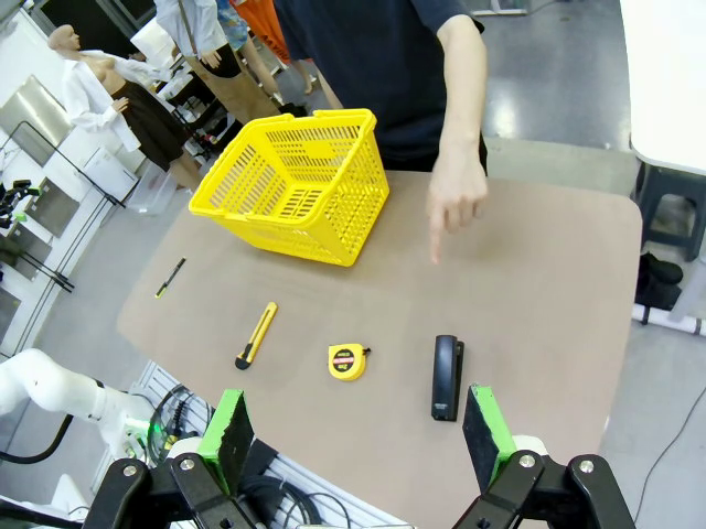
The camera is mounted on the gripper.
Compare the depth of the point at (124, 17) and the point at (19, 146). Which is farther?
The point at (124, 17) is further away.
Determine whether the point at (102, 174) or the point at (515, 92) is closer to the camera.
The point at (515, 92) is in front.
What's the depth to the point at (245, 482)?
Estimated at 0.74 m.
Give the depth of the point at (161, 129) relative to the camera.
2.05 m or so.
i need the depth for the point at (354, 268)
About 0.74 m.
What is the true 3D distance from the point at (515, 92) to the point at (354, 268)?
roughly 2.00 m
